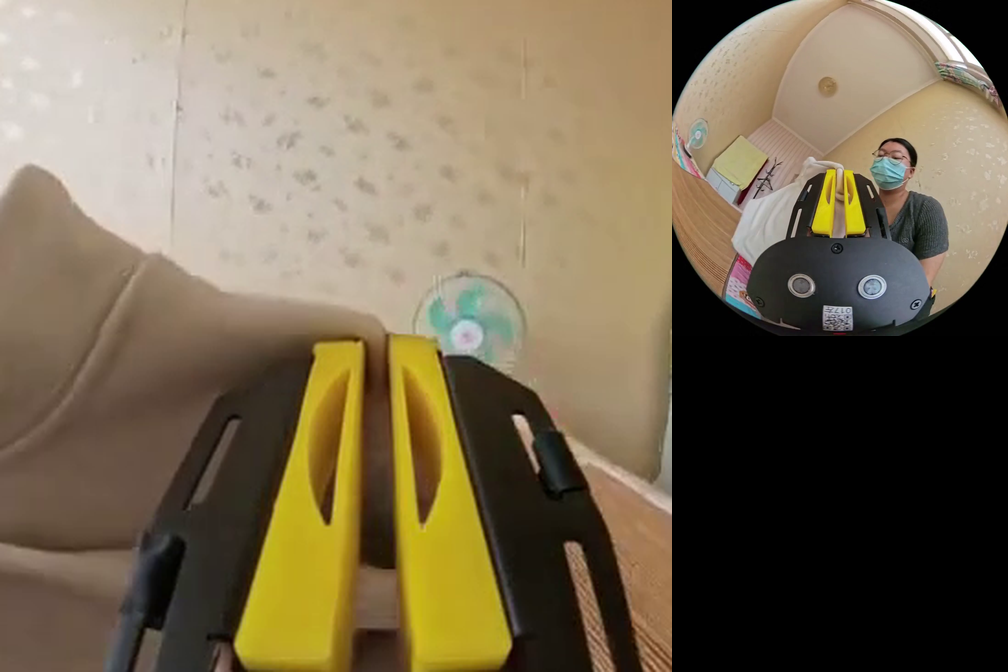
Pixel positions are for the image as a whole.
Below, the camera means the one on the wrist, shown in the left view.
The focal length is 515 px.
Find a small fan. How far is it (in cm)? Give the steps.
Position in the image: (469, 316)
Edges: (425, 303), (524, 331)
Span in pixels = sqrt((524 - 425)^2 + (331 - 303)^2) = 103 px
True span ≈ 38.3 cm
Depth = focal length * true span / span in pixels = 515 * 38.3 / 103 = 191.5 cm
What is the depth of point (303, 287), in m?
2.048
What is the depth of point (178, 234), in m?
1.951
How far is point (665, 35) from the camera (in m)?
2.119
